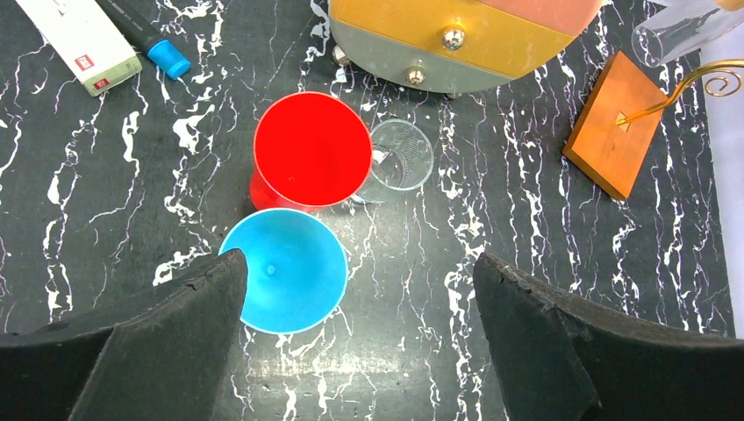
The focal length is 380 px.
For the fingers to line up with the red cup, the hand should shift 42 millimeters left.
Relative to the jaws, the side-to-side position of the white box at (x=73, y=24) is 266 millimeters left.
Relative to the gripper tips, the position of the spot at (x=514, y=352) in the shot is lower.
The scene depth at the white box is 344 millimeters.
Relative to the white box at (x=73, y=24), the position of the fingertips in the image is lower.
